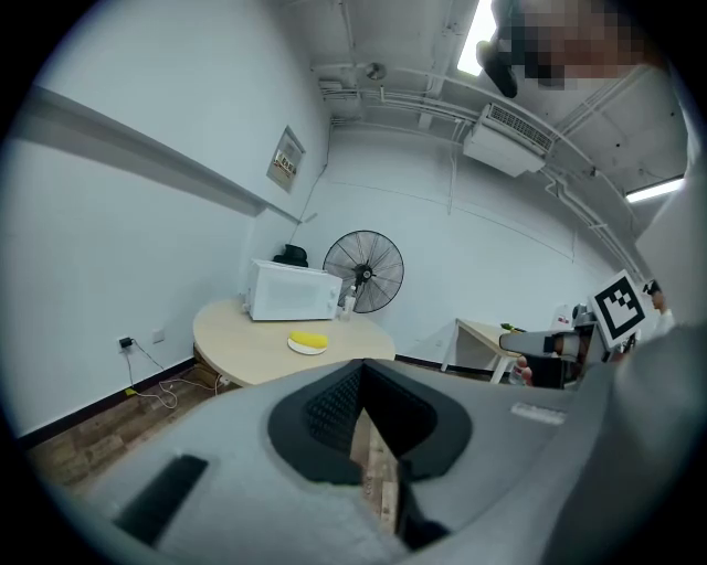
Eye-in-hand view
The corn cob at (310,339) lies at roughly 0.62 metres from the camera.
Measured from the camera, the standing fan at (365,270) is 1.55 metres away.
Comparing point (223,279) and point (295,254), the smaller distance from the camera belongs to point (223,279).
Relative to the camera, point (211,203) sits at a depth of 0.93 metres.
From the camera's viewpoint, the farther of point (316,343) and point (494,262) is point (494,262).
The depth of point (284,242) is 1.83 metres.
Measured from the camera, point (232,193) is 1.08 metres away.
